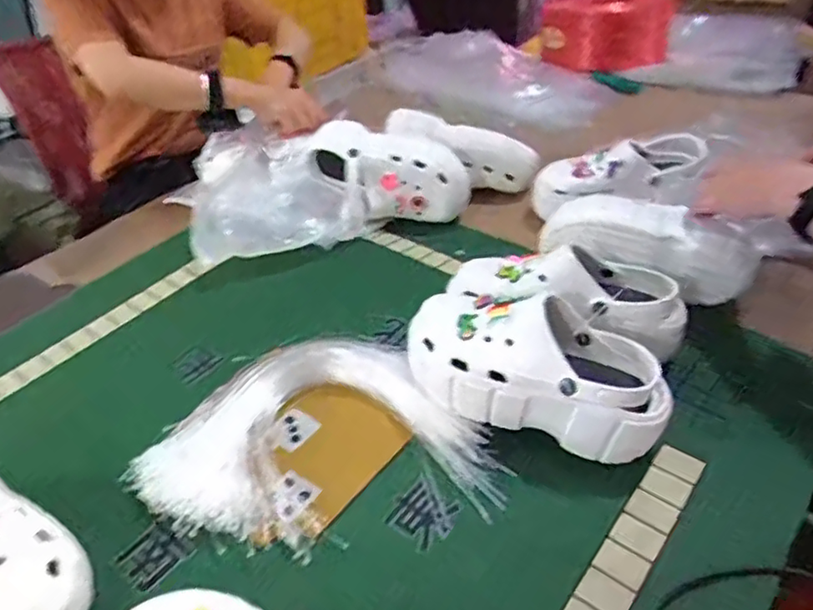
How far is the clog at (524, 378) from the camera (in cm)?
61.1
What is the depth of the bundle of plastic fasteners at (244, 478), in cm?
59.8
